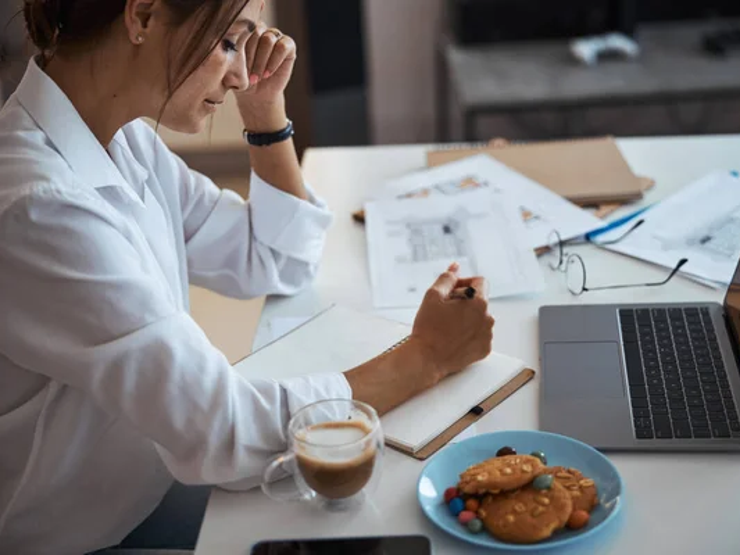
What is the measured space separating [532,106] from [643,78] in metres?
0.32

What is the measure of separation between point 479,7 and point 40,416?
2175mm

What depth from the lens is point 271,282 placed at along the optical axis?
1471mm

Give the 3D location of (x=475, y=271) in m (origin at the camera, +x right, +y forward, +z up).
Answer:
(0.15, 1.49, 0.01)

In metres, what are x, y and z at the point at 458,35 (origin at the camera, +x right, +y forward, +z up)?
(0.25, 3.00, 0.69)

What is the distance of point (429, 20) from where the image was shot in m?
3.41

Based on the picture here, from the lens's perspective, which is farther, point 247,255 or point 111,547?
point 247,255

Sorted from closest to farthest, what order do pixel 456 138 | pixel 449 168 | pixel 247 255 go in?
pixel 247 255
pixel 449 168
pixel 456 138

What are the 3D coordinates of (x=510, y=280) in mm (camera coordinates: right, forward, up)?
(195, 1453, -5)

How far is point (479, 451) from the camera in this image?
1041 mm

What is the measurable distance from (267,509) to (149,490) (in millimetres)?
223

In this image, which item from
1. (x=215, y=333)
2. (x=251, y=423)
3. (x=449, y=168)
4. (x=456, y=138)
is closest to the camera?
(x=251, y=423)

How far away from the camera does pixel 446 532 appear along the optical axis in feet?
3.09

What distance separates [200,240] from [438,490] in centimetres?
64

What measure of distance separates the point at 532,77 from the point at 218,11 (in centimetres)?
178

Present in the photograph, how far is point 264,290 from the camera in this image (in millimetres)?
1479

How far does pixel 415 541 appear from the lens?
3.04ft

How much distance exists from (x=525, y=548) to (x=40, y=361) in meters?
0.49

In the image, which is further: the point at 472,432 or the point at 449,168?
the point at 449,168

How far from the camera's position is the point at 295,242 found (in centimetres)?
148

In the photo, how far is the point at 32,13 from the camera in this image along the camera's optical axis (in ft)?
3.69

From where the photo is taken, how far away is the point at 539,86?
104 inches
